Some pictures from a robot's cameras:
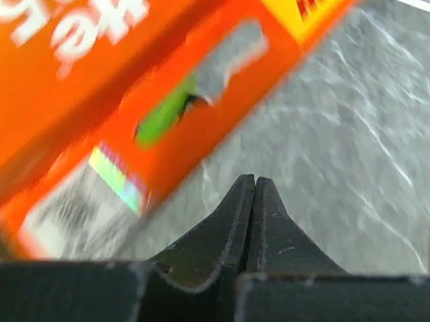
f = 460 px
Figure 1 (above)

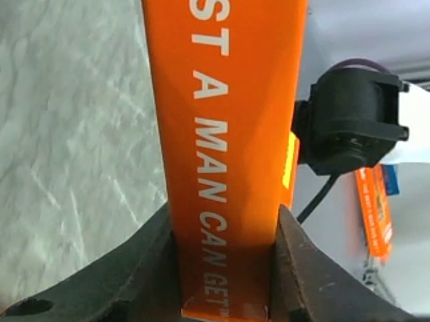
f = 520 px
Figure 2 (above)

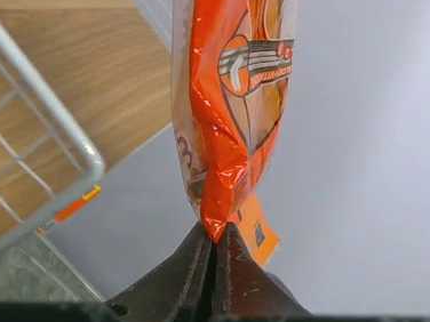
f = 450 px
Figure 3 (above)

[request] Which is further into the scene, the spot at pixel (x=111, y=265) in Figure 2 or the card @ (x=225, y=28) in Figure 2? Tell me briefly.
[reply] The spot at pixel (x=111, y=265) in Figure 2 is more distant.
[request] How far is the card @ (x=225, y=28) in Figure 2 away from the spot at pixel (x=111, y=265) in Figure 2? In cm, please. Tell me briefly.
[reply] They're about 4.9 centimeters apart.
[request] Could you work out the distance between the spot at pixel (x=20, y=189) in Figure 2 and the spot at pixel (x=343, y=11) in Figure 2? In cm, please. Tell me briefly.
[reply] Best guess: 58.5 centimeters.
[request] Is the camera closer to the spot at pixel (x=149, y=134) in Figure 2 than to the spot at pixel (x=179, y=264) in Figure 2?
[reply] Nope
